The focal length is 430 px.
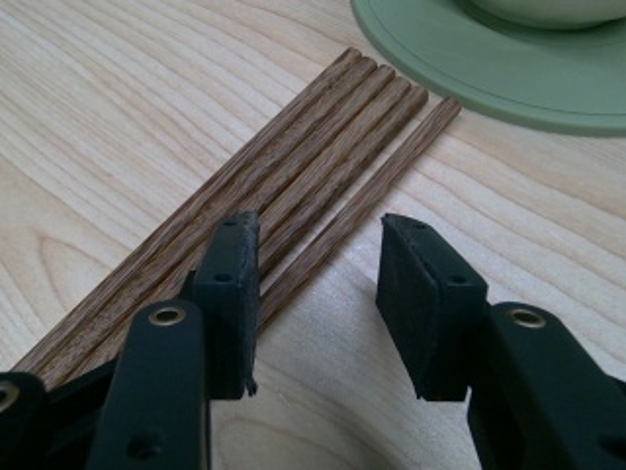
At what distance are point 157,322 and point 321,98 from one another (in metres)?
0.102

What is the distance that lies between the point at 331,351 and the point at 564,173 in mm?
92

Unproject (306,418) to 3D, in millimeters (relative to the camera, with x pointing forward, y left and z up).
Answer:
(98, 2, -42)

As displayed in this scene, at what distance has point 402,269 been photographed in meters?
0.083

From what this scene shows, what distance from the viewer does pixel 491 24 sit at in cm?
16.6

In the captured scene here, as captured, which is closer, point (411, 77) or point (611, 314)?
point (611, 314)

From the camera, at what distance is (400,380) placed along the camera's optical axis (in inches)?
4.04

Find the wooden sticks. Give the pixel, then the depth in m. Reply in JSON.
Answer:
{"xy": [302, 167], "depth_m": 0.129}

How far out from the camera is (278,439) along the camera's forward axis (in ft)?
0.312

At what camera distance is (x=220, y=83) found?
0.505ft

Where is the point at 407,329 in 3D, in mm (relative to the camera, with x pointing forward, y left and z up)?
(80, -17, -18)

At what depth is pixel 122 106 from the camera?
0.148 m

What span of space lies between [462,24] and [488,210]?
8.3 centimetres

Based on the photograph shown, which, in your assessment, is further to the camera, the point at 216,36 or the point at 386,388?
the point at 216,36

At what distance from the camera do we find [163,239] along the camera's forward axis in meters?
0.115

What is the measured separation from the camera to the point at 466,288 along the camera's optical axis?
6.8 cm

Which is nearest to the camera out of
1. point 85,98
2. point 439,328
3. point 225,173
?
point 439,328

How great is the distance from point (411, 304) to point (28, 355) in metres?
0.093
